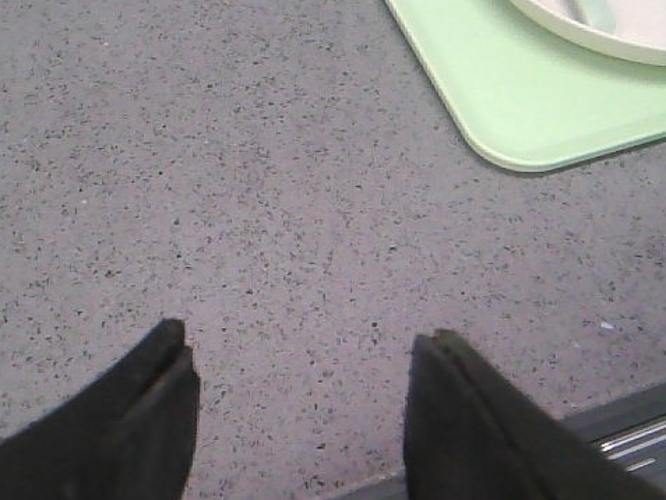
<question>what is distance of the spot at <566, 0> to the camera</question>
<answer>Approx. 42cm</answer>
<question>what is distance of the speckled grey worktop at <148, 120> to the camera</question>
<answer>Approx. 37cm</answer>
<question>what is distance of the spot at <570, 355> to the camera</question>
<answer>Approx. 31cm</answer>
